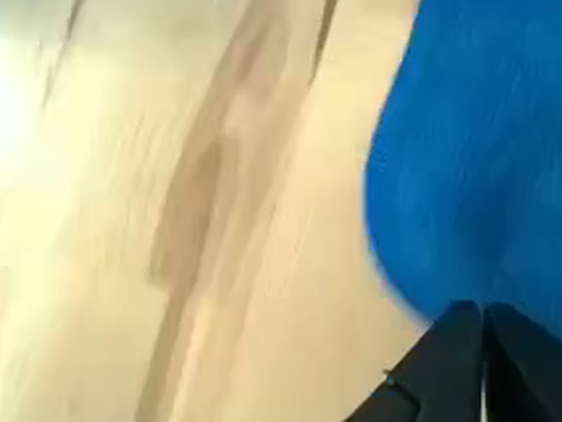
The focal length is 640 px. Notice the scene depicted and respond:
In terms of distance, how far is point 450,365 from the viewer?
7.6cm

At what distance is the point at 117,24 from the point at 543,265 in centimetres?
10.1

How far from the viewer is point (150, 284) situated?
136mm

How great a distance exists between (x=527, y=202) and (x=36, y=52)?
109 millimetres

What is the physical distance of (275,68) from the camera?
0.132 m

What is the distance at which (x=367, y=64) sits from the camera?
126 mm

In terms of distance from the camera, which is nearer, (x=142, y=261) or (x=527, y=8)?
(x=527, y=8)

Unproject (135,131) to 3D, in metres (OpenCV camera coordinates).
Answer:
(-0.029, -0.016, 0.141)

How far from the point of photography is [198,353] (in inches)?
5.18

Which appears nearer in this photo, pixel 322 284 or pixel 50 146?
pixel 322 284

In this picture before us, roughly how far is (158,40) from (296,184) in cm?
4.3

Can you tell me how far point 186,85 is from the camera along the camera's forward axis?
0.138m

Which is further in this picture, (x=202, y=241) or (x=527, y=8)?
(x=202, y=241)

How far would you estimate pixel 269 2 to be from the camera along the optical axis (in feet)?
0.440

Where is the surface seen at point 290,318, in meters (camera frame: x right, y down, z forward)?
(0.002, 0.021, 0.126)

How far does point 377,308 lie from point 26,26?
0.098m

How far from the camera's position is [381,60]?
4.91 inches

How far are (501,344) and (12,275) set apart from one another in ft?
0.349

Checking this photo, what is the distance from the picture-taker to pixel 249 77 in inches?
5.27

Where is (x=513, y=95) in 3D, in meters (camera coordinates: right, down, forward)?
(0.043, -0.021, 0.112)

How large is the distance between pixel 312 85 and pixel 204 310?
0.049 metres
